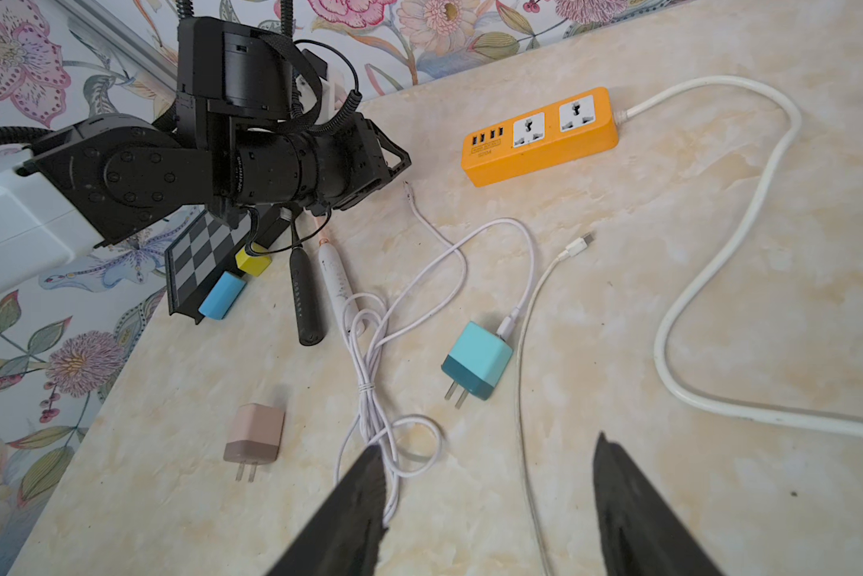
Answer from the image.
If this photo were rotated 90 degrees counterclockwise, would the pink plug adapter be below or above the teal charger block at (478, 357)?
below
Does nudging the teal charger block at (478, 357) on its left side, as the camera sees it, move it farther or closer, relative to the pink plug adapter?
farther
